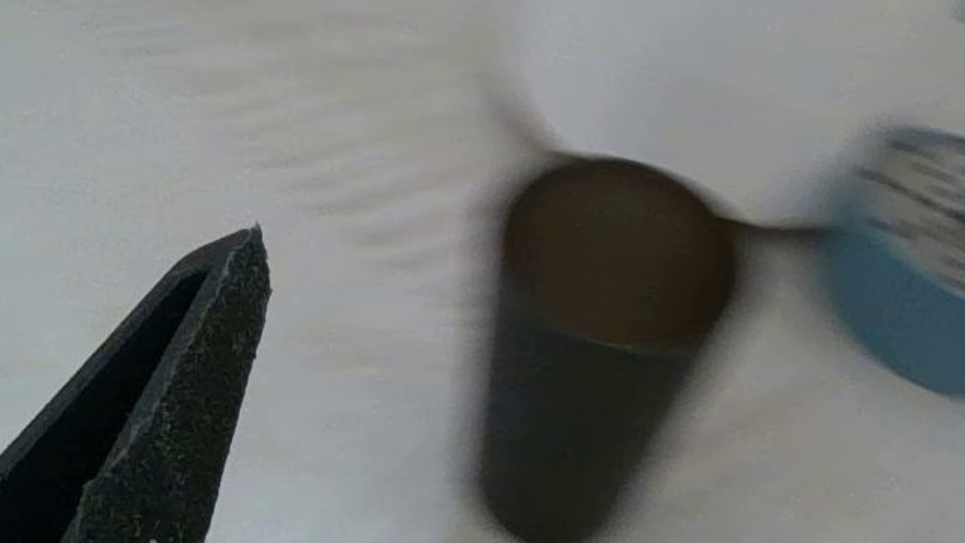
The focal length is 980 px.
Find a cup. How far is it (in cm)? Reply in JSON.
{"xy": [587, 353], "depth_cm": 25.6}
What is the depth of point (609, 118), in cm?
44.0
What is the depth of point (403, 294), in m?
0.42
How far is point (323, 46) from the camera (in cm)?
56.1
